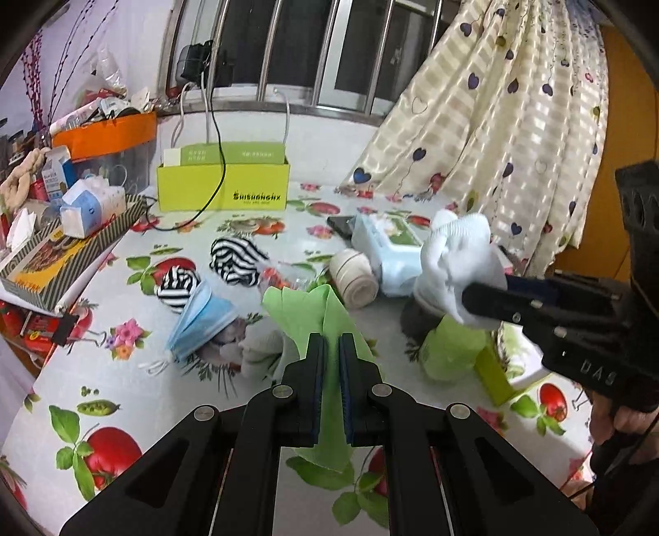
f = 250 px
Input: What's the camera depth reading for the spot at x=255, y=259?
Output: Approx. 11.5 inches
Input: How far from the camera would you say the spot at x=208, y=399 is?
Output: Approx. 7.1 inches
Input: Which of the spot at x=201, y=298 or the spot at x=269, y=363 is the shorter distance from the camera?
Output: The spot at x=269, y=363
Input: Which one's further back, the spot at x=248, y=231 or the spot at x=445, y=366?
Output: The spot at x=248, y=231
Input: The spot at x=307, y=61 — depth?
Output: Approx. 20.2 inches
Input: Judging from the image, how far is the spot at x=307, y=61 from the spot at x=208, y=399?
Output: Approx. 30.7 inches
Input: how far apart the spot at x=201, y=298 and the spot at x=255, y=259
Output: Approx. 3.4 inches
